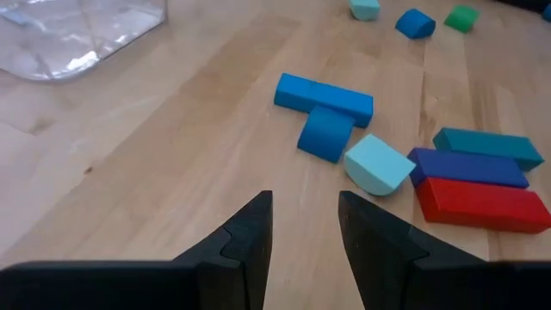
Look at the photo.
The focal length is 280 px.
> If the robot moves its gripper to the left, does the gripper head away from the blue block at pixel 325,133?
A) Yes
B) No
A
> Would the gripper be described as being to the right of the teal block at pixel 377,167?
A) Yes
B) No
B
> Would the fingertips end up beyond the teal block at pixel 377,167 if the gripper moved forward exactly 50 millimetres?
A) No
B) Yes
A
